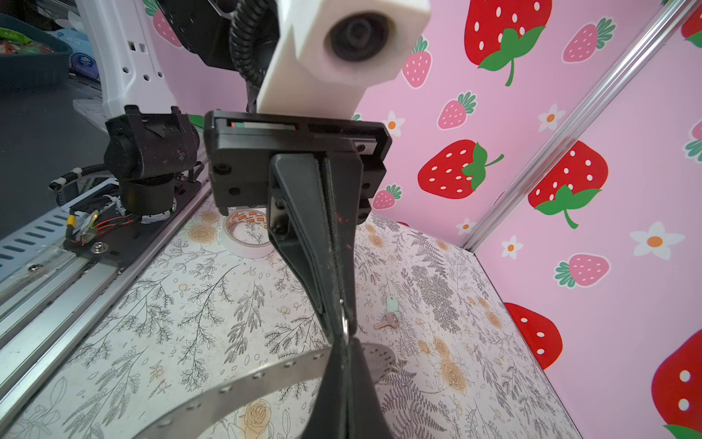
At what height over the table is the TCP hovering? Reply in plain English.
The tool tip's height over the table is 231 mm.
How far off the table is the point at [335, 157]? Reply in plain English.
Relative to the table, the height of the point at [335, 157] is 272 mm.
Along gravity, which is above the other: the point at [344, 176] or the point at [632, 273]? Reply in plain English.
Of the point at [344, 176] and the point at [632, 273], the point at [344, 176] is higher.
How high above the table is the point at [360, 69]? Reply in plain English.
Measured up from the table, the point at [360, 69] is at 311 mm.
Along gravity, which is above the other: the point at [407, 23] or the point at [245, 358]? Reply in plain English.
Of the point at [407, 23] and the point at [245, 358], the point at [407, 23] is higher.
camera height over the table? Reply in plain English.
The lens's height over the table is 317 mm.
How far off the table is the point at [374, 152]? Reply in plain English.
The point at [374, 152] is 272 mm above the table.
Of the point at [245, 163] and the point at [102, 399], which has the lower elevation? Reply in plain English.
The one that's lower is the point at [102, 399].
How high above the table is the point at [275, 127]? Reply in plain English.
Relative to the table, the height of the point at [275, 127] is 271 mm.
